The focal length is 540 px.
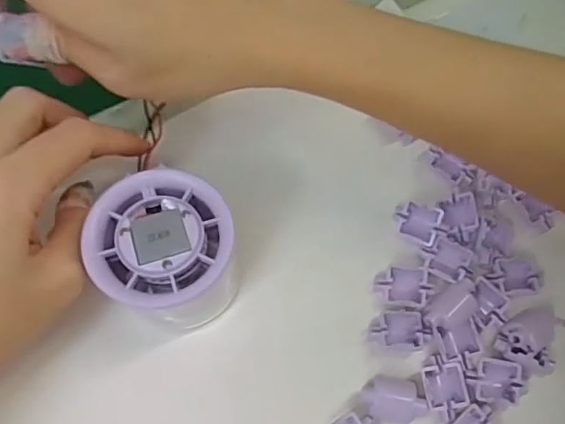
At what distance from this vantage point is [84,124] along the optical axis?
227 millimetres

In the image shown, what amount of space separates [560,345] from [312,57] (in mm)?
184

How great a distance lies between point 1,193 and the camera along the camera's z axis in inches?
7.73

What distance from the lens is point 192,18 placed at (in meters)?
0.217

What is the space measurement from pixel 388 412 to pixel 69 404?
14.2 centimetres

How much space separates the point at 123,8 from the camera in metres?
0.215

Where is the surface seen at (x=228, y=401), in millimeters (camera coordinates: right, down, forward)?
(-25, 92, 262)

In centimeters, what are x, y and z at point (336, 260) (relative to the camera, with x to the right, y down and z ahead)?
(3.0, 2.7, 28.8)

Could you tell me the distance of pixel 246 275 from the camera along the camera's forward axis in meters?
0.282

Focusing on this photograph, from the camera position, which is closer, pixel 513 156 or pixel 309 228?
pixel 513 156

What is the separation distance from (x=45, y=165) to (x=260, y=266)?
0.383ft

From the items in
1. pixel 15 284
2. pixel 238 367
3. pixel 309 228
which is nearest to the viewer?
pixel 15 284

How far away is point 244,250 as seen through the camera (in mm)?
288

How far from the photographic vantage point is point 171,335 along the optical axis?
0.265 meters

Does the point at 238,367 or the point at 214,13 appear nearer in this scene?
the point at 214,13

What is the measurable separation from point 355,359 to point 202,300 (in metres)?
0.082

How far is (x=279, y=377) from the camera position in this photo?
0.267 metres

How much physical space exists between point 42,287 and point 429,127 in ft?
0.530

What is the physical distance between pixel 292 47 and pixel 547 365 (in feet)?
0.604

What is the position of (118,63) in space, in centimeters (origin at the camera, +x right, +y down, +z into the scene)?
(-6.4, -5.8, 22.4)

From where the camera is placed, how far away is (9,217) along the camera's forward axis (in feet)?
0.643

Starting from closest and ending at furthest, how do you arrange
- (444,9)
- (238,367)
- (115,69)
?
1. (115,69)
2. (238,367)
3. (444,9)

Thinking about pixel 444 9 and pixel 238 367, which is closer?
pixel 238 367
